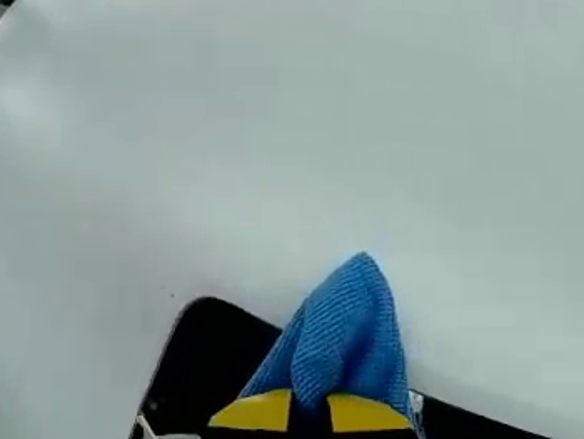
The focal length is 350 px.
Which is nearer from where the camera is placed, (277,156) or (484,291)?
(484,291)

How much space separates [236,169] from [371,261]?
0.085m

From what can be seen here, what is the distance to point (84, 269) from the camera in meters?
0.176

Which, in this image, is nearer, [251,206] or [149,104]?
[251,206]

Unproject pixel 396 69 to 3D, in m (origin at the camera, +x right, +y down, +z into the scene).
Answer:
(0.057, -0.083, 0.175)

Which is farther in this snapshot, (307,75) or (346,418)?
(307,75)

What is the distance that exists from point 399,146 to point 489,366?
109 mm

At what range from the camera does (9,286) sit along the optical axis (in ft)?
0.614

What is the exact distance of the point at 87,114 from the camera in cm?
21.3

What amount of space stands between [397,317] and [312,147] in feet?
0.292

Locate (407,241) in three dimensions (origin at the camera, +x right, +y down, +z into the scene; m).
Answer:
(0.050, 0.009, 0.147)

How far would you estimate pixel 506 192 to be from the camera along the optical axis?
0.471 ft

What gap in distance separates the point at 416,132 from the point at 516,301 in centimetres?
9.3

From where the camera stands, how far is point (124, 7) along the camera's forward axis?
24.8 centimetres

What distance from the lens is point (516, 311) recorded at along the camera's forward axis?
0.127m

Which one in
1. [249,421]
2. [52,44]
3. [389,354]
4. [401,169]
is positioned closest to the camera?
[249,421]

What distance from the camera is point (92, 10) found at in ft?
0.862

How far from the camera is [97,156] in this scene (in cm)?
19.8

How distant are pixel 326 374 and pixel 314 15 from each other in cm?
20.3

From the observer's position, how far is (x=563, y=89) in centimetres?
15.3

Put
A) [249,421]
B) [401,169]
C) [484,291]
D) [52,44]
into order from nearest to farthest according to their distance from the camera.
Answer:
[249,421] → [484,291] → [401,169] → [52,44]

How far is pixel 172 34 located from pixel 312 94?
0.408 ft

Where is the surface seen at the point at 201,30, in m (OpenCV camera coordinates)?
(-0.062, -0.131, 0.213)
